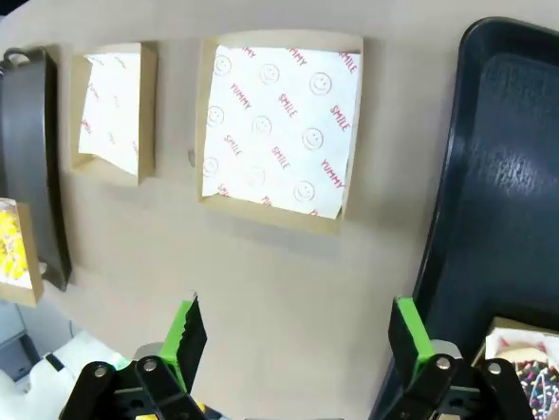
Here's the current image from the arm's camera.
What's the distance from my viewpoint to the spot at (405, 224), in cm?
25.3 cm
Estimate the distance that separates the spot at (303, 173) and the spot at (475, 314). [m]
0.184 m
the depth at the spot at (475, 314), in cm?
24.0 cm
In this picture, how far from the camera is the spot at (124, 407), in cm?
8.6 cm
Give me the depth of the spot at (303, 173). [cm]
27.5 cm
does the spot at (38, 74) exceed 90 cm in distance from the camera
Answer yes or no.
No
